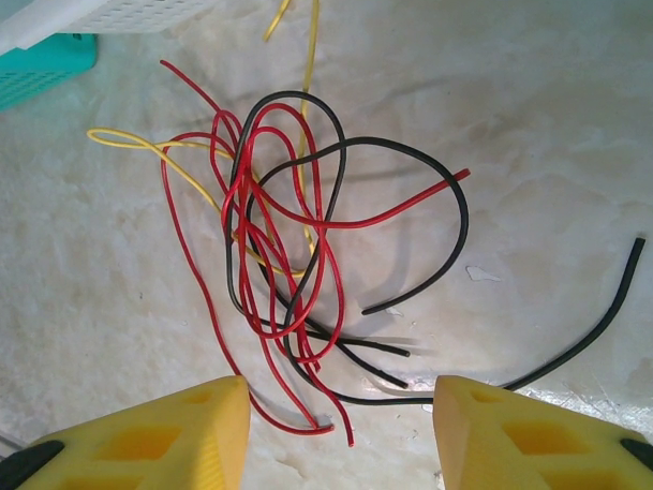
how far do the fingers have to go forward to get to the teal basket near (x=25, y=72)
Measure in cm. The teal basket near (x=25, y=72) is 26.1 centimeters ahead.
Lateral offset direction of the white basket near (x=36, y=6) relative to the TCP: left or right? For the white basket near (x=36, y=6), it's left.
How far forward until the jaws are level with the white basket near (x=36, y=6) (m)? Estimated 0.152 meters.
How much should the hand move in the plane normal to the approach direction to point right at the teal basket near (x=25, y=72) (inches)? Shift 9.1 inches left and 1.9 inches up.
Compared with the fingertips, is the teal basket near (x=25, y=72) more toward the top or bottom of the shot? The teal basket near (x=25, y=72) is nearer the top of the shot than the fingertips.
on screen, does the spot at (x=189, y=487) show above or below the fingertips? In the picture, the spot at (x=189, y=487) is below the fingertips.
